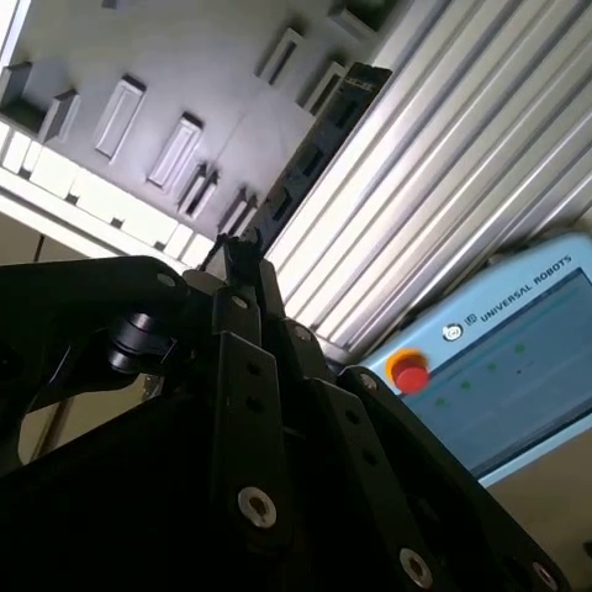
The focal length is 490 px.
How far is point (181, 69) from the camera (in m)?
0.33
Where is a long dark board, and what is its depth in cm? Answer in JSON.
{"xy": [320, 143], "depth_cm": 15.0}
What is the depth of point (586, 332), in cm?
41.4
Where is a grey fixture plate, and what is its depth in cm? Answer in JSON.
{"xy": [153, 73], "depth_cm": 33.5}
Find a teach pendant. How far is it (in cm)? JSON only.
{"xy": [509, 358], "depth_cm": 42.6}
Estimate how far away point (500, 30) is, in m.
0.33
